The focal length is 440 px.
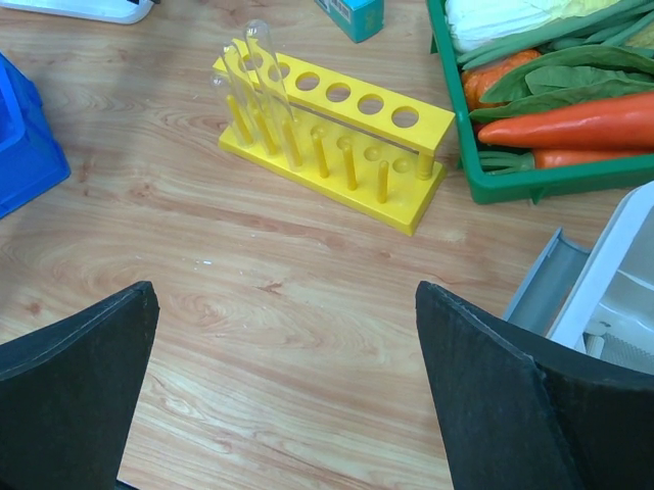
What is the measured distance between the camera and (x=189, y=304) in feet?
1.387

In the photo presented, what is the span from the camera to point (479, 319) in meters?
0.111

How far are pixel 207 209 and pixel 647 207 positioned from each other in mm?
366

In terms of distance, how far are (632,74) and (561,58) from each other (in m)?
0.064

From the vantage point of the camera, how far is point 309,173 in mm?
446

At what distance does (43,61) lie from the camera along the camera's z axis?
581mm

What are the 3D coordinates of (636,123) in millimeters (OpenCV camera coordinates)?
(234, -93, 353)

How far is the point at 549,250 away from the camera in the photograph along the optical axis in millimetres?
270

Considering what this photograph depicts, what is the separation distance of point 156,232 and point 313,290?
0.184 meters

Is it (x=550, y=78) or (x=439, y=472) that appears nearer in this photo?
(x=439, y=472)

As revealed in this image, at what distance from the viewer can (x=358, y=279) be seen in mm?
414

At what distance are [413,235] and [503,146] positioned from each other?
113 mm

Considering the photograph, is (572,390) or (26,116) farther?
(26,116)

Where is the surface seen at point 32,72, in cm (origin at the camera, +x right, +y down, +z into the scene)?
(-41.5, -24.3, 57.5)

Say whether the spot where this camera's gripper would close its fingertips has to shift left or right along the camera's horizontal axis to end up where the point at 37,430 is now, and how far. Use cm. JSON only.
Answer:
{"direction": "left", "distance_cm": 3.3}

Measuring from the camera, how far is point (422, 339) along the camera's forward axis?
0.147 metres

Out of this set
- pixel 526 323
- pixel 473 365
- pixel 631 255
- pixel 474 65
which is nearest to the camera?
pixel 473 365

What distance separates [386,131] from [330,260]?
132 millimetres

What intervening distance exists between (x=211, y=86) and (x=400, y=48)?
228mm

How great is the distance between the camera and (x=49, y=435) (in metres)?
0.080

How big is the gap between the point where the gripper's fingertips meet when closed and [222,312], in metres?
0.284

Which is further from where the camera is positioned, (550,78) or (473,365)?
(550,78)

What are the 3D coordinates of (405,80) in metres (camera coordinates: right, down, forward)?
(0.085, -0.182, 0.492)

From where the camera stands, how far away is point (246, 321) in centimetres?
41.0

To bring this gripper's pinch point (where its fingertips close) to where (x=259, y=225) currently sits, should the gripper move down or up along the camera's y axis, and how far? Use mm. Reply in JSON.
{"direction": "up", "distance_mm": 38}

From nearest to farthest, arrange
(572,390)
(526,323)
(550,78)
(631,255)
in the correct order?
1. (572,390)
2. (526,323)
3. (631,255)
4. (550,78)

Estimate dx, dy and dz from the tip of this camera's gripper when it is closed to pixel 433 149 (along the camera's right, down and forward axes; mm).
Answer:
(103, -92, 203)
